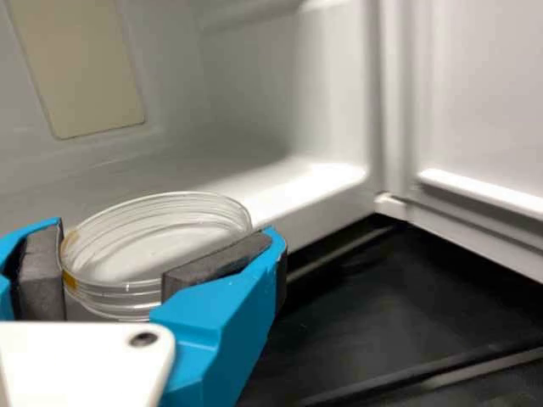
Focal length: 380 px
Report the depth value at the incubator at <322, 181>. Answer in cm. 29.8
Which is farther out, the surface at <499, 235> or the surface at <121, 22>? surface at <121, 22>
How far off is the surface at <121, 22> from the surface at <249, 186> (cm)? 26.6
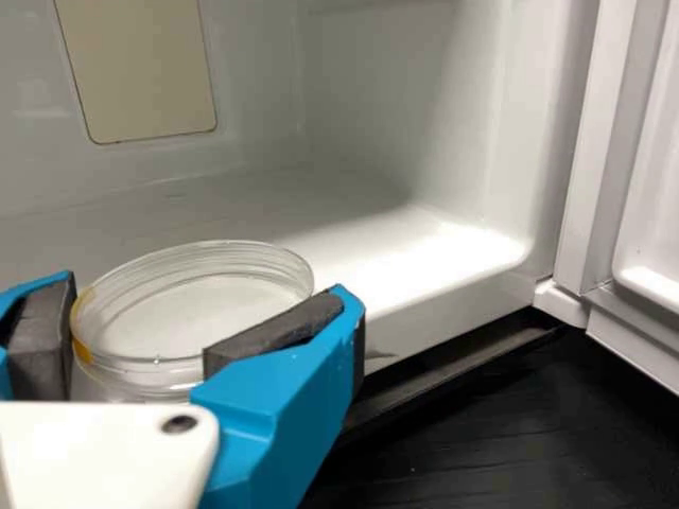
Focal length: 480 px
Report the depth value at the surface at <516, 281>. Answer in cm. 25.5
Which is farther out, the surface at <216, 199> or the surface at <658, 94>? surface at <216, 199>
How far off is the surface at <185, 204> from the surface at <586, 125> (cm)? 27.6
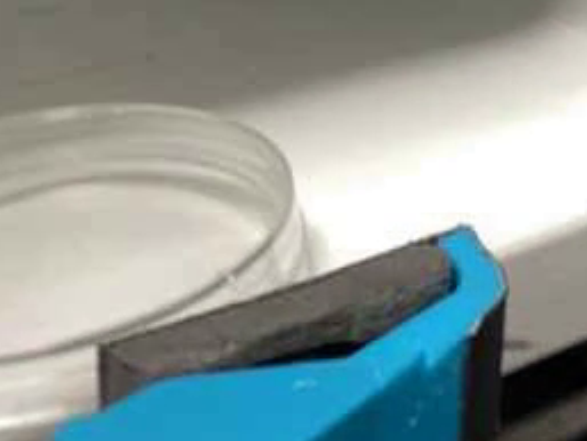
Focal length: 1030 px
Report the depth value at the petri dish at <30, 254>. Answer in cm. 21.4
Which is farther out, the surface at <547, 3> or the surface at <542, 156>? surface at <547, 3>
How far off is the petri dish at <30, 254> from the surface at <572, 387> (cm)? 12.2
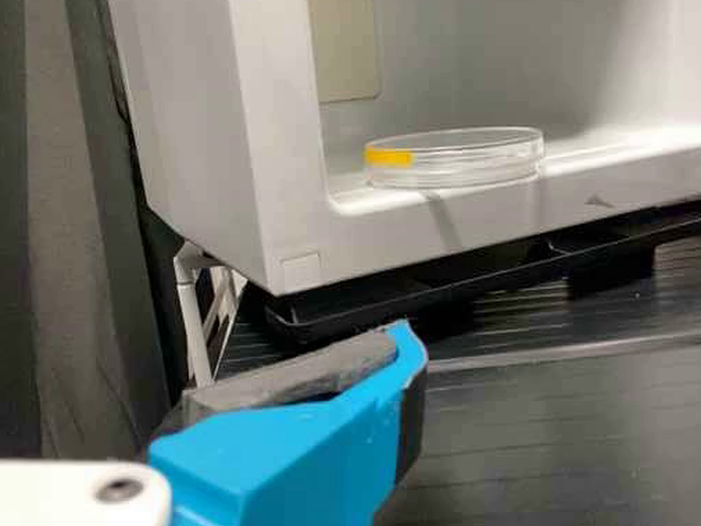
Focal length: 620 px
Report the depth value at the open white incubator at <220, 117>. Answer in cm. 27.7
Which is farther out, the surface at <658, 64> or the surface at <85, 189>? surface at <85, 189>
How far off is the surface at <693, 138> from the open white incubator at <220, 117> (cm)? 29.4
